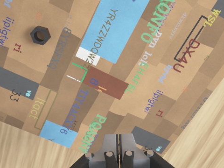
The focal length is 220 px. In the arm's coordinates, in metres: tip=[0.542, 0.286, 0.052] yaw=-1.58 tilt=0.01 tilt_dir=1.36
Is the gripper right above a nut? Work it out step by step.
Nut: at (36, 38)
Going straight down, the gripper lands at: (118, 102)
Error right in the picture ≈ -0.079 m
Error up in the picture ≈ 0.078 m
Picture right, in the arm's axes = (cos(yaw), sin(yaw)) = (cos(-1.58), sin(-1.58)) = (-0.009, -1.000)
Picture up, in the arm's axes = (-sin(yaw), cos(yaw)) = (1.000, -0.009)
Move = error right * picture right + error up * picture up = -0.079 * (-0.009, -1.000) + 0.078 * (1.000, -0.009) = (0.079, 0.078) m
Target = tip + move = (0.542, 0.286) + (0.079, 0.078) = (0.621, 0.364) m
Distance to move = sqrt(0.079^2 + 0.078^2) = 0.111 m
Lined up (within 0.02 m)? 0.111 >= 0.02, so no
